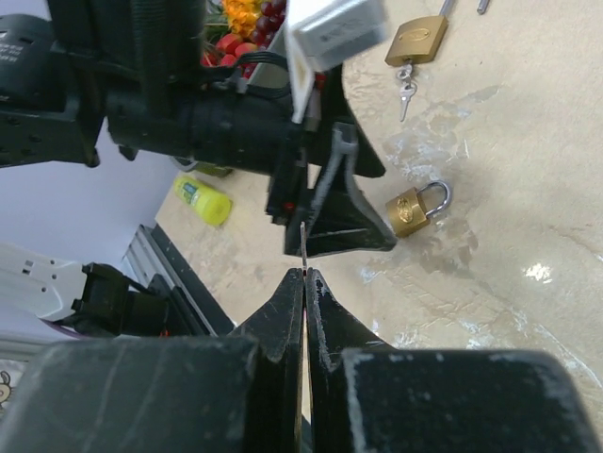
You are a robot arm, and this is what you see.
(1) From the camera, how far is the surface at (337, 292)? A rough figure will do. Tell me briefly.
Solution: Close to 14 inches.
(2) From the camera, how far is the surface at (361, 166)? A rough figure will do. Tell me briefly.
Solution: Close to 13 inches.
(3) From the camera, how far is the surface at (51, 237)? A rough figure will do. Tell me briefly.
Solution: Close to 28 inches.
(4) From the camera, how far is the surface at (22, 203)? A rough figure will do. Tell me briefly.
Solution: Close to 26 inches.
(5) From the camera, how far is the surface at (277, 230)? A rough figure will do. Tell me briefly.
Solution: Close to 18 inches.
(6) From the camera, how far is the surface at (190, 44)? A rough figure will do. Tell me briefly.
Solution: Close to 7 inches.
